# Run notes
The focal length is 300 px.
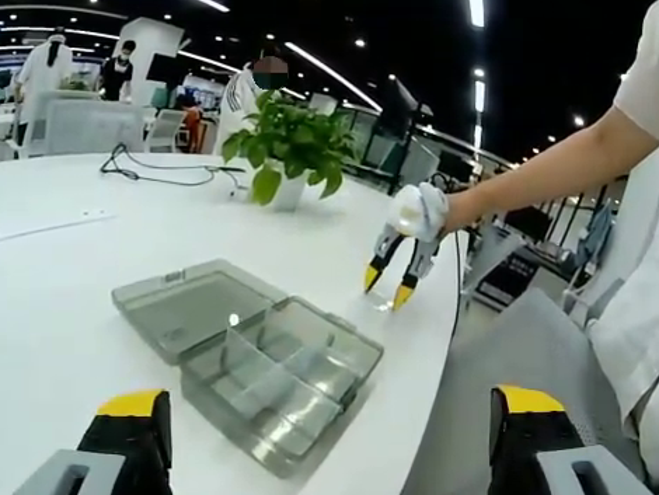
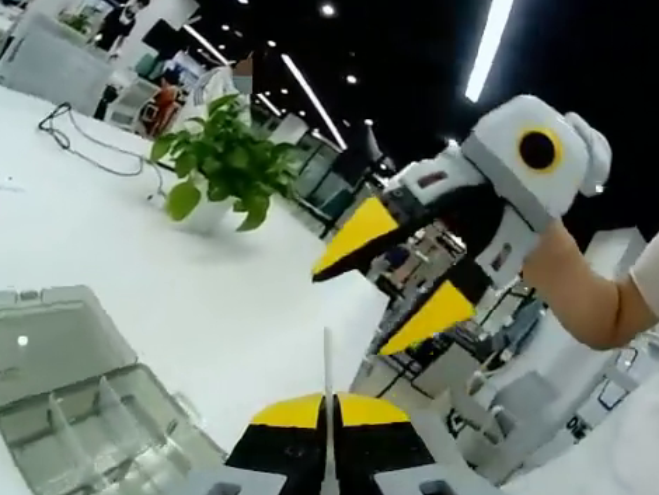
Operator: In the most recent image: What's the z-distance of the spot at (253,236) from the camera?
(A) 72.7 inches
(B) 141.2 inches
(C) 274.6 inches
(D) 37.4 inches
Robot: D
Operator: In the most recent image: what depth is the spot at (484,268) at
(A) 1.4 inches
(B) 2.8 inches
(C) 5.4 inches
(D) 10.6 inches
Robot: C
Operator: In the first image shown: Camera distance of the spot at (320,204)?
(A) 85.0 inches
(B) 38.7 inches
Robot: B
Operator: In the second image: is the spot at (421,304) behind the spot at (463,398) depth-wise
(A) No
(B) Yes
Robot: A
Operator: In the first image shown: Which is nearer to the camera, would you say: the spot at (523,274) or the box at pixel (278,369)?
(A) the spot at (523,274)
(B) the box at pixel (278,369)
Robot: B
